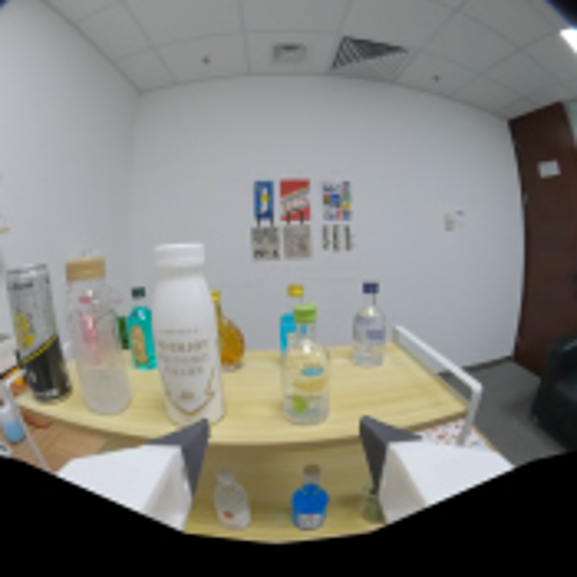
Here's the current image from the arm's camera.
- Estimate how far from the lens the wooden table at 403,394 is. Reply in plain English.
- About 25.4 centimetres.
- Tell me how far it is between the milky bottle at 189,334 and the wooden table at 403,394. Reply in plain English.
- Just about 20.6 centimetres.
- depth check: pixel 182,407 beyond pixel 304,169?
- No
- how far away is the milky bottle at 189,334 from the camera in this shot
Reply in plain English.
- Roughly 19.8 centimetres.
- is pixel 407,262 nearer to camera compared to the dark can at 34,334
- No
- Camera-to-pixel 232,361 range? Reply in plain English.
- Approximately 32.1 centimetres.
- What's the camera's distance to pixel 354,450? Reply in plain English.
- Its depth is about 39.3 centimetres.
